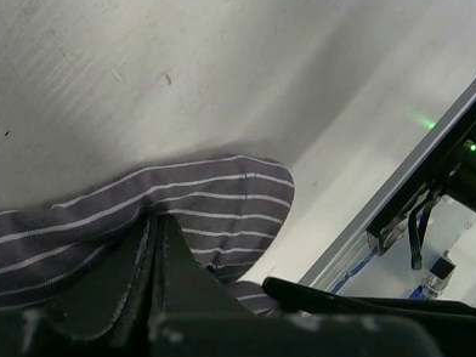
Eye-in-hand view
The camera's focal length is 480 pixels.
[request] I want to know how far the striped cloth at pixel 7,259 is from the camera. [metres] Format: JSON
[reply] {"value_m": 0.111}
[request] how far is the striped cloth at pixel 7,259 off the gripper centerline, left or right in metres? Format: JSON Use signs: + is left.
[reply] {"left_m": 0.034}
